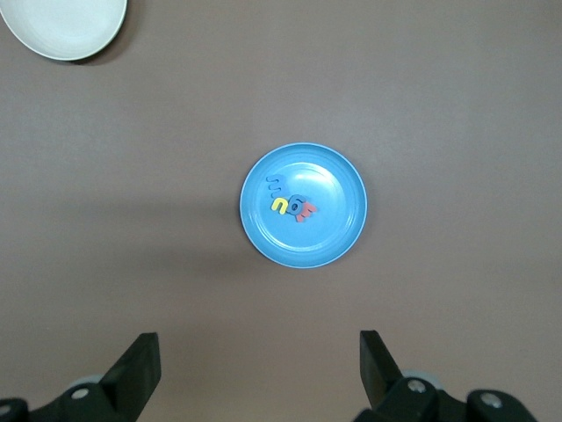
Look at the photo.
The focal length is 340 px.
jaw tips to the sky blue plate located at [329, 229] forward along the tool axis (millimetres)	387
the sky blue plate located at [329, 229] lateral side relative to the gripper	right
